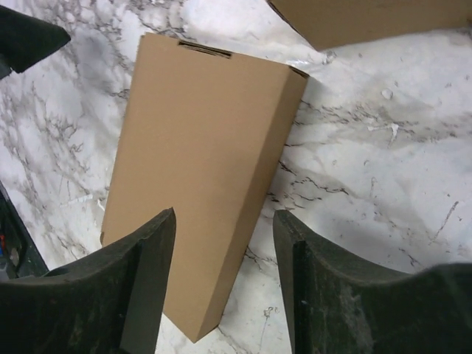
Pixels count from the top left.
Question: Check whether the box at pixel (210,110) sits less than 5.4 centimetres away from the jaw tips.
Answer: No.

